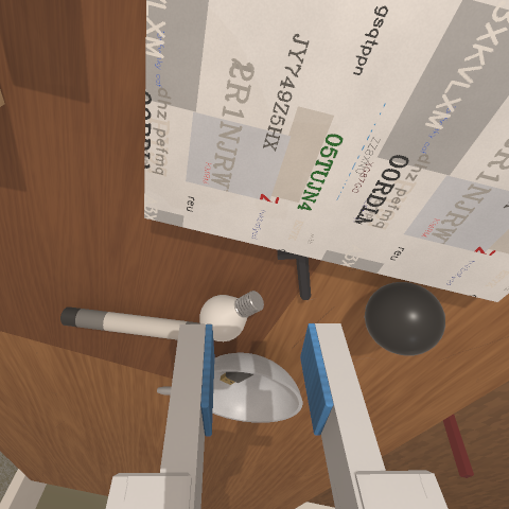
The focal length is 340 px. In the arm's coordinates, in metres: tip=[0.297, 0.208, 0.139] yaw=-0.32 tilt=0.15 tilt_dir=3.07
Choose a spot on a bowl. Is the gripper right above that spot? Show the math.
Bowl: at (255, 390)
Spot straight below the gripper: (269, 223)
Gap right in the image ≈ 0.002 m
Gap up in the image ≈ -0.206 m
Image right, in the arm's axes = (cos(yaw), sin(yaw)) = (cos(-0.32), sin(-0.32)) = (0.949, -0.315)
Image up, in the arm's axes = (-sin(yaw), cos(yaw)) = (0.315, 0.949)
Move = gap right × image right + gap up × image up = 0.002 × (0.949, -0.315) + (-0.206) × (0.315, 0.949) = (-0.063, -0.196) m
Goal = tip + move = (0.297, 0.208) + (-0.063, -0.196) = (0.234, 0.012) m
Distance to move = √((-0.063)² + (-0.196)²) = 0.206 m
Lined up (within 0.02 m)? 0.206 ≥ 0.02, so no
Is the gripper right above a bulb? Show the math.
Bulb: at (229, 314)
Spot straight below the gripper: (269, 223)
Gap right in the image ≈ -0.020 m
Gap up in the image ≈ -0.069 m
Image right, in the arm's axes = (cos(yaw), sin(yaw)) = (cos(-0.32), sin(-0.32)) = (0.949, -0.315)
Image up, in the arm's axes = (-sin(yaw), cos(yaw)) = (0.315, 0.949)
Move = gap right × image right + gap up × image up = -0.020 × (0.949, -0.315) + (-0.069) × (0.315, 0.949) = (-0.041, -0.059) m
Goal = tip + move = (0.297, 0.208) + (-0.041, -0.059) = (0.256, 0.149) m
Distance to move = √((-0.041)² + (-0.059)²) = 0.072 m
Lined up (within 0.02 m)? 0.072 ≥ 0.02, so no
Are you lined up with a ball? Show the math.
Ball: at (405, 318)
Spot straight below the gripper: (269, 223)
Gap right in the image ≈ 0.077 m
Gap up in the image ≈ -0.041 m
Image right, in the arm's axes = (cos(yaw), sin(yaw)) = (cos(-0.32), sin(-0.32)) = (0.949, -0.315)
Image up, in the arm's axes = (-sin(yaw), cos(yaw)) = (0.315, 0.949)
Move = gap right × image right + gap up × image up = 0.077 × (0.949, -0.315) + (-0.041) × (0.315, 0.949) = (0.060, -0.063) m
Goal = tip + move = (0.297, 0.208) + (0.060, -0.063) = (0.357, 0.145) m
Distance to move = √(0.060² + (-0.063)²) = 0.087 m
Lined up (within 0.02 m)? 0.087 ≥ 0.02, so no
